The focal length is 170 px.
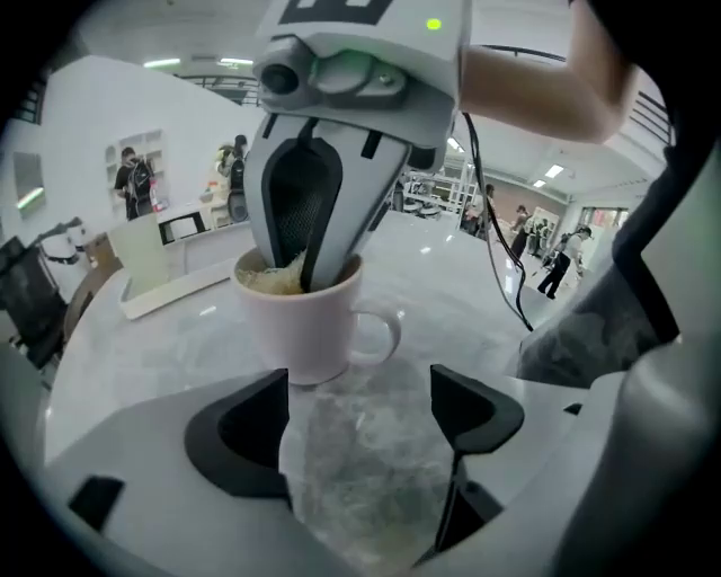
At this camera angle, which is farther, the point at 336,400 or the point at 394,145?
the point at 336,400

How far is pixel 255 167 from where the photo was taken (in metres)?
0.101

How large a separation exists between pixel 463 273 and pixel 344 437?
36.0 centimetres

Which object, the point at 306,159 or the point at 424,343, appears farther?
the point at 424,343

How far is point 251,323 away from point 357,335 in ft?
0.354

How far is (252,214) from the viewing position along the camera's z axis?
11.1 centimetres

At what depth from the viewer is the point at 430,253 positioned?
0.402 metres

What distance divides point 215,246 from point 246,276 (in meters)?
0.320

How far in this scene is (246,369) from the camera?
0.127 m

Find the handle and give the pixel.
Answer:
(385, 333)

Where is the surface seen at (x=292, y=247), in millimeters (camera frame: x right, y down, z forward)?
(-53, -30, 122)

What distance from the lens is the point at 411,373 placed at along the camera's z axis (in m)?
0.147

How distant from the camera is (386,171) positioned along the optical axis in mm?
86

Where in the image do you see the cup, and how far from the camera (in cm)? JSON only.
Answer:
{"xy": [296, 333], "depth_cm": 10.5}

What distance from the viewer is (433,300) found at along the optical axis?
9.65 inches

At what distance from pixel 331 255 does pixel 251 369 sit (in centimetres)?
12.6

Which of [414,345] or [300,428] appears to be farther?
[414,345]

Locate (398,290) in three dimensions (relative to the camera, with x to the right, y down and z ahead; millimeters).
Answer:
(55, 6, 255)

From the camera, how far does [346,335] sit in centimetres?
12.4
